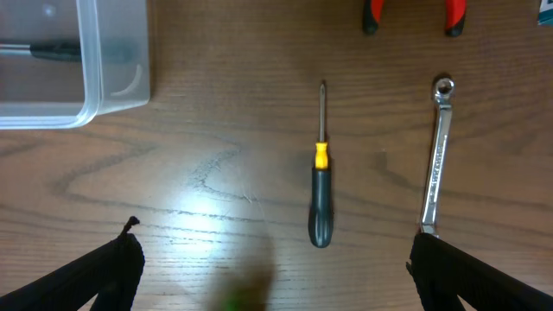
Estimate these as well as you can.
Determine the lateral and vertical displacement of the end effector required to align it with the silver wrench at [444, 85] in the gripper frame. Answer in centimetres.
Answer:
Right by 14.9 cm, up by 2.4 cm
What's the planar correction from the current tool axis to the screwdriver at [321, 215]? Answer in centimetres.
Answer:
Right by 4.2 cm, down by 8.3 cm
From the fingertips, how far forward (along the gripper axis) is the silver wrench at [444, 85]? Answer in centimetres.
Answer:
17.7 cm
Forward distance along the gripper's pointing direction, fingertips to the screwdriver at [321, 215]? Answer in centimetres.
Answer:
13.5 cm
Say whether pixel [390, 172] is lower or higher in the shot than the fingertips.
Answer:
Higher
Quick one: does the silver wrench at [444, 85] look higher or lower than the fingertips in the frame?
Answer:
Higher
